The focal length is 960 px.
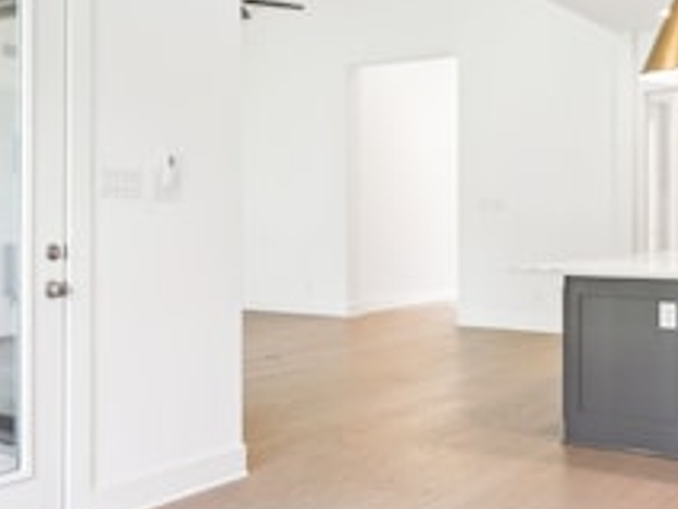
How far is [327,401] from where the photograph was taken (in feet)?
20.1

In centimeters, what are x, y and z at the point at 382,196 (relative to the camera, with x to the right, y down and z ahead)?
(51, -67, 1168)

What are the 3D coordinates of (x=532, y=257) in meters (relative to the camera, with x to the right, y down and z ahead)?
(1.94, 0.05, 9.78)

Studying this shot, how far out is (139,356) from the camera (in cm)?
379

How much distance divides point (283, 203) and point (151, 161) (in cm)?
761

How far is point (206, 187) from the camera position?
411 centimetres

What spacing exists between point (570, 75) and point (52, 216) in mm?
7023

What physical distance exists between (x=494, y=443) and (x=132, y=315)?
216cm

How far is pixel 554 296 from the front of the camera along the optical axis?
958cm

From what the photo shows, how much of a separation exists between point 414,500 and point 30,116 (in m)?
2.14

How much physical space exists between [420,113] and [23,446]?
9704 millimetres

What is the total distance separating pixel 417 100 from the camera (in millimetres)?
12427

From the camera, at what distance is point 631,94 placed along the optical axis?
903cm

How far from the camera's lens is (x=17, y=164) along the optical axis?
3390 millimetres

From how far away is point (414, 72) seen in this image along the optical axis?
1242 cm

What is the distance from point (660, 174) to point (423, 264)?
394cm

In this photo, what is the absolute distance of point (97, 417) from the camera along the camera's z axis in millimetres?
3622

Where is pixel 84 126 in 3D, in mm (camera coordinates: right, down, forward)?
(-941, -466, 3562)
